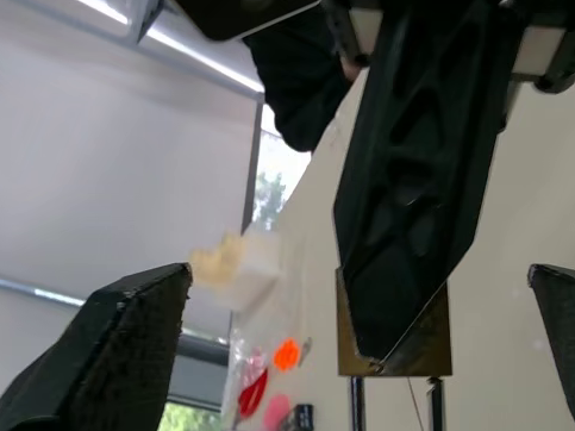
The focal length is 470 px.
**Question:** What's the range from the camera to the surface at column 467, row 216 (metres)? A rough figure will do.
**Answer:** 0.09 m

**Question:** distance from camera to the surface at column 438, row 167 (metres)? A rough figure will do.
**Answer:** 0.09 m

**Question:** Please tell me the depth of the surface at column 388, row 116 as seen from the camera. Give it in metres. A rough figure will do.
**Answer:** 0.09 m

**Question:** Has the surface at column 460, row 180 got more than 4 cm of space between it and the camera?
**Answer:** Yes

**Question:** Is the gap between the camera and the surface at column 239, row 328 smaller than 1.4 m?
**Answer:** Yes

